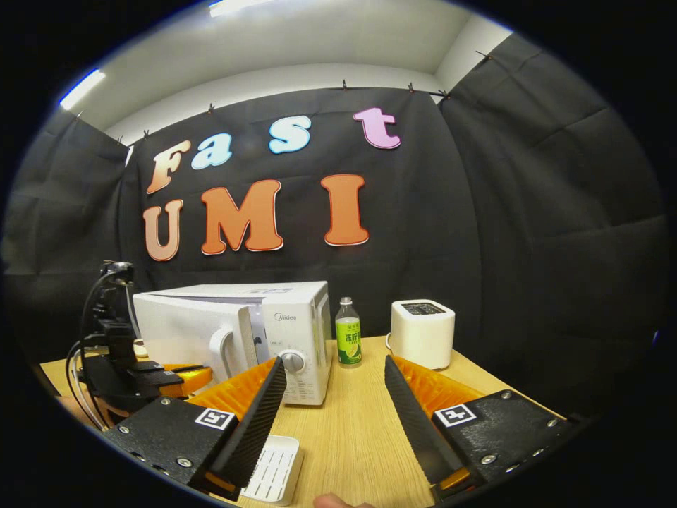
Of the spot at (x=498, y=289) and the spot at (x=261, y=322), the one farther from the camera is the spot at (x=498, y=289).
Comparing how far the spot at (x=488, y=388) and the spot at (x=374, y=185) are from the camera, the farther is the spot at (x=374, y=185).
The spot at (x=352, y=106) has a depth from the camera of 82.6 cm.
Comparing the spot at (x=498, y=248) with the spot at (x=240, y=143), the nearer to the camera is the spot at (x=498, y=248).
